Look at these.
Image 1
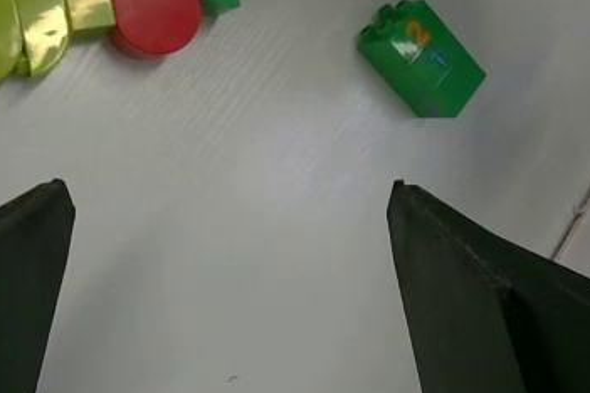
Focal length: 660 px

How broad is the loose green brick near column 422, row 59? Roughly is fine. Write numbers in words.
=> four centimetres
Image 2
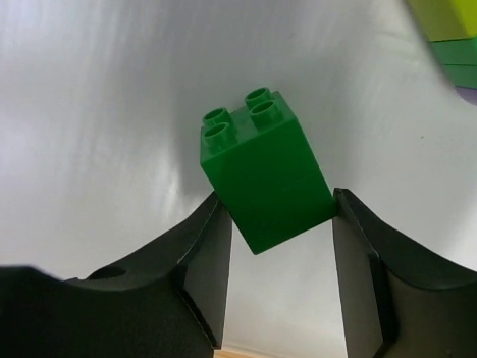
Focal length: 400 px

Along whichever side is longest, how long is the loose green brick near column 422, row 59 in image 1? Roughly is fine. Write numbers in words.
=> seven centimetres
